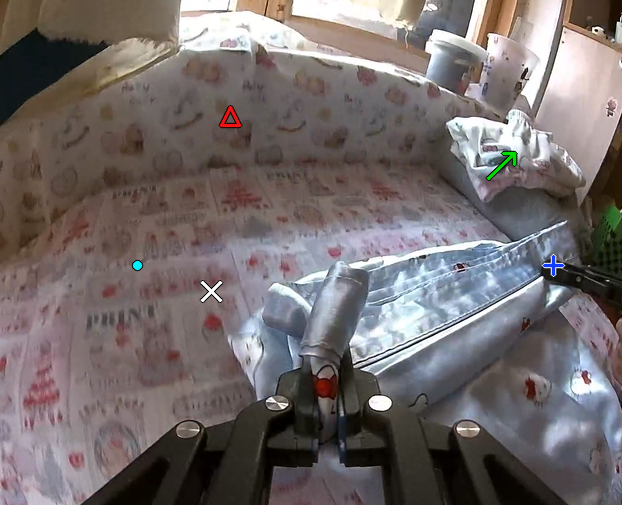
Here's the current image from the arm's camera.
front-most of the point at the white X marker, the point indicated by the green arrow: point at the white X marker
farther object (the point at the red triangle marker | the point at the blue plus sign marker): point at the red triangle marker
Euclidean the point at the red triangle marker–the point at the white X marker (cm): 20.3
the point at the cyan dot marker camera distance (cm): 18.7
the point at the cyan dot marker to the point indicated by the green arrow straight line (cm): 41.8
